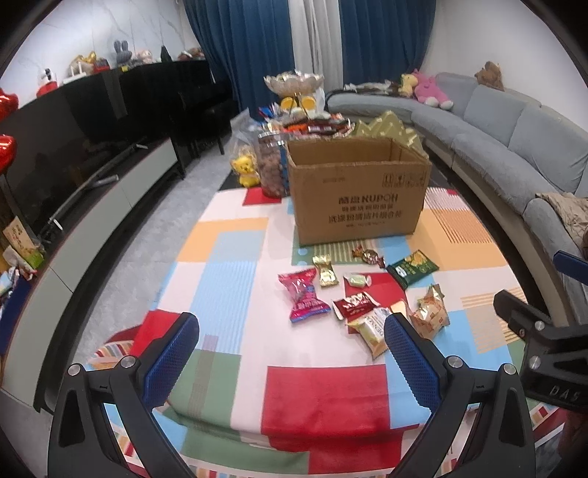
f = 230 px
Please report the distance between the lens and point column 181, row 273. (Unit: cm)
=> Point column 181, row 273 sits about 39.1 centimetres away.
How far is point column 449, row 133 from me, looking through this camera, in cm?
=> Point column 449, row 133 sits about 105.4 centimetres away.
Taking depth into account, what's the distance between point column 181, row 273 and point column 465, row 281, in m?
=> Looks like 0.521 metres.
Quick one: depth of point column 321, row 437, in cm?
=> 19.5 centimetres or so.
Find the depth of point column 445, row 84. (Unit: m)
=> The camera is 1.533 metres from point column 445, row 84.
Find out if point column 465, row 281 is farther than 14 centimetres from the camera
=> yes
